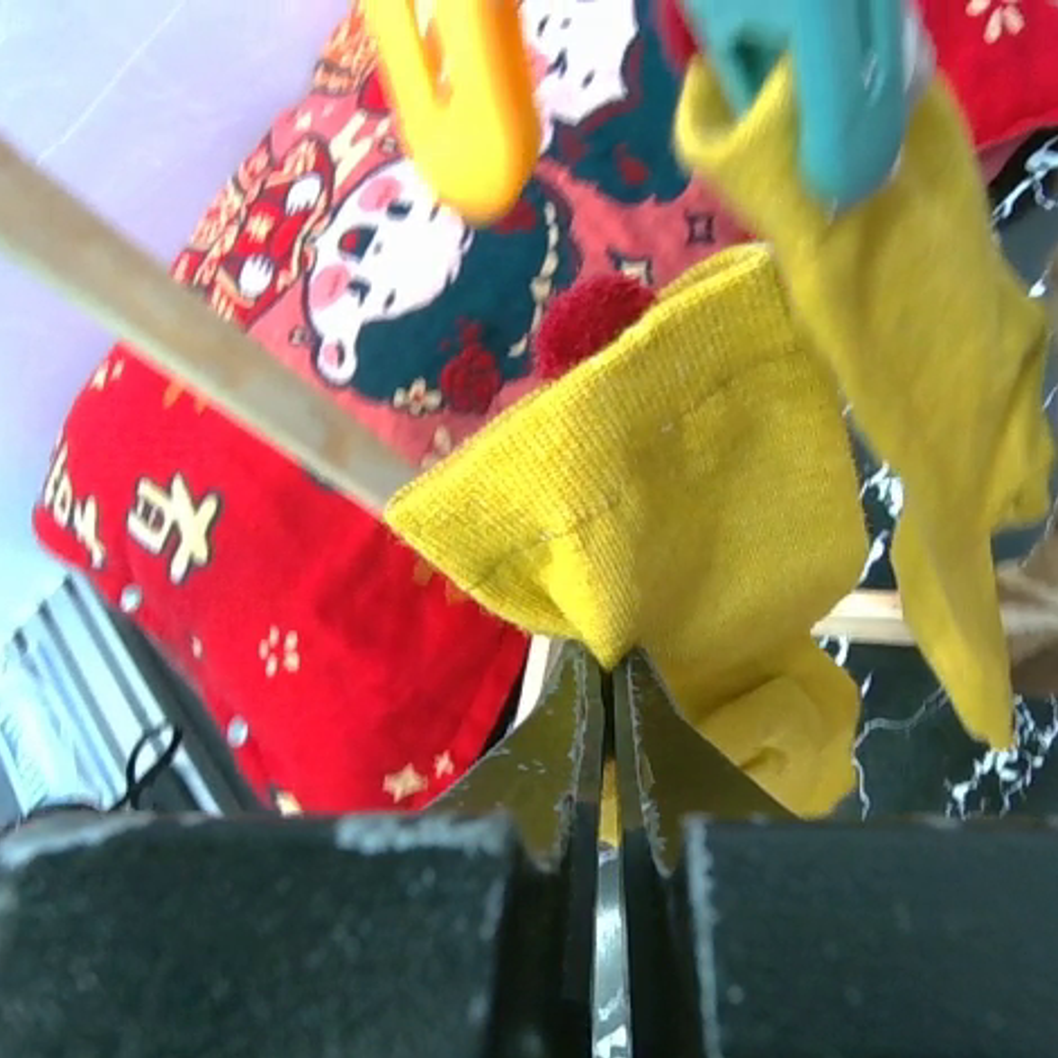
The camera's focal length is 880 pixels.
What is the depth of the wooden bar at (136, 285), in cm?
25.6
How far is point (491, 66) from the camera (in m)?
0.097
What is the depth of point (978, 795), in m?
0.415
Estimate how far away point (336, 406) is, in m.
0.330
